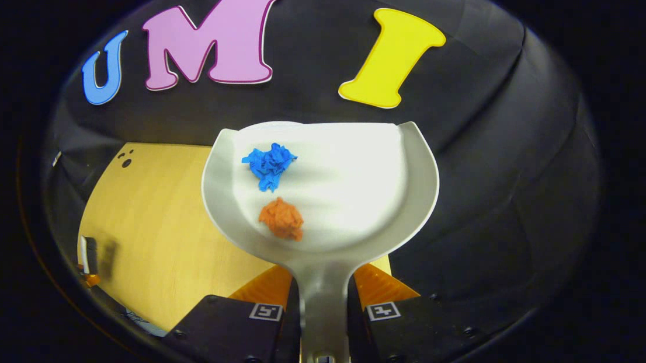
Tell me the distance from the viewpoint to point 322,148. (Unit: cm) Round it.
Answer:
18 cm
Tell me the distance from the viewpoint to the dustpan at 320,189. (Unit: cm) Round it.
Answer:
17 cm
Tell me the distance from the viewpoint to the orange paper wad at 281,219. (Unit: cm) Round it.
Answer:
16 cm
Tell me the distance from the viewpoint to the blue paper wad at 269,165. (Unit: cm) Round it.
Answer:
17 cm
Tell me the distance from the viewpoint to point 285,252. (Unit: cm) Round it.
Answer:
13 cm
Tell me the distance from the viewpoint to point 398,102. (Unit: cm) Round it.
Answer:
29 cm
